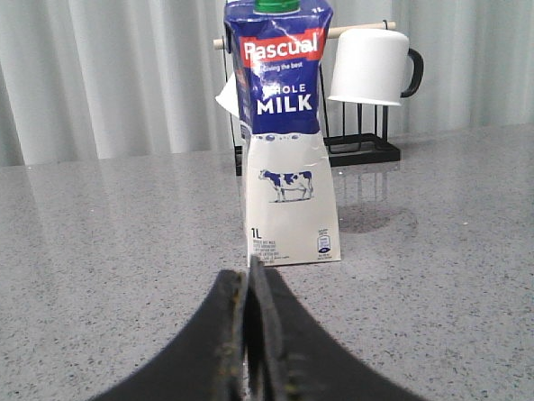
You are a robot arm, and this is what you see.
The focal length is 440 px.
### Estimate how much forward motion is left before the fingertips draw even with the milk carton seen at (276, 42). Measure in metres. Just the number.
0.211

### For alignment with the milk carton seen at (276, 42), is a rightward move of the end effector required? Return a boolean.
true

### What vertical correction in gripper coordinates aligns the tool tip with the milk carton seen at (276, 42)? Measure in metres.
0.065 up

